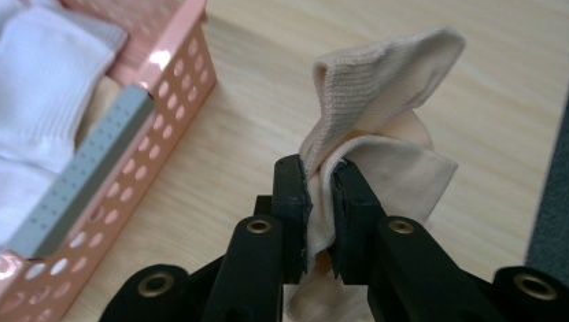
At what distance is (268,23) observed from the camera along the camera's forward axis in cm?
24.2

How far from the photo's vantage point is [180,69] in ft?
0.546

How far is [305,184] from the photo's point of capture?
0.091 m

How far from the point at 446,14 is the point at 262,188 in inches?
8.26

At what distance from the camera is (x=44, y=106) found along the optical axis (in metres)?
0.192

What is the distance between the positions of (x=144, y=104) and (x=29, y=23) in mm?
158

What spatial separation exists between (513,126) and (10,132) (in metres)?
0.340

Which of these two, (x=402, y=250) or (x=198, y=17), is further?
(x=198, y=17)

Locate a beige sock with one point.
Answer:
(379,100)

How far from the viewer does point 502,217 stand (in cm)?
19.8

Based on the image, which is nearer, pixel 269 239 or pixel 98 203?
pixel 269 239

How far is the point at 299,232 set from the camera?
0.258 feet

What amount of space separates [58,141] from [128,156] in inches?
2.56

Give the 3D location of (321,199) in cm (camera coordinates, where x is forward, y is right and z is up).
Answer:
(9.4, 1.2, -1.2)

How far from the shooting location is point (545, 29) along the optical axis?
9.51 inches

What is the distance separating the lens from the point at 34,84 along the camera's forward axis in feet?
0.643

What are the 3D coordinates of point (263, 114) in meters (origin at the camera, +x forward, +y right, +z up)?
(0.219, -0.015, 0.034)
